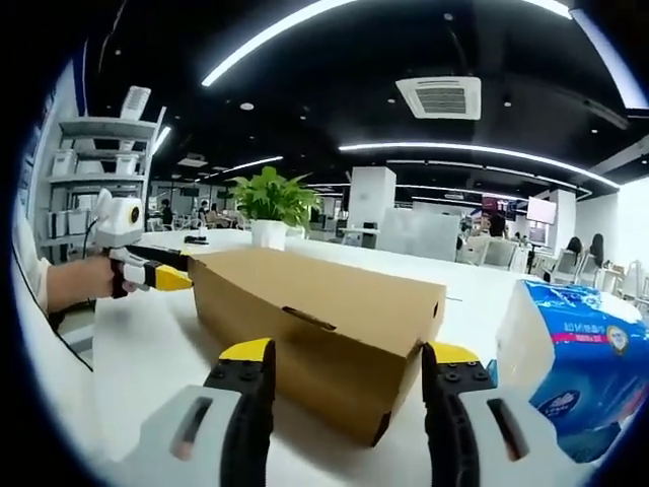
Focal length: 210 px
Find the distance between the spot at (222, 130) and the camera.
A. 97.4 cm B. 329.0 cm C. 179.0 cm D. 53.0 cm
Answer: B
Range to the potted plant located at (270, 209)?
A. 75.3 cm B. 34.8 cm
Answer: A
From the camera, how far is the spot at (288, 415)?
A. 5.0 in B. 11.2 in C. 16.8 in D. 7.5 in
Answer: A
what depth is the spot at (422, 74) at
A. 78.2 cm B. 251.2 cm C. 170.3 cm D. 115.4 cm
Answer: C
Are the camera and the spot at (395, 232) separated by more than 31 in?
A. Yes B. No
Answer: A
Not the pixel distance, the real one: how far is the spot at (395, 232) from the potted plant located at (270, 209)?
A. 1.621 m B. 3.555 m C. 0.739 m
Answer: C
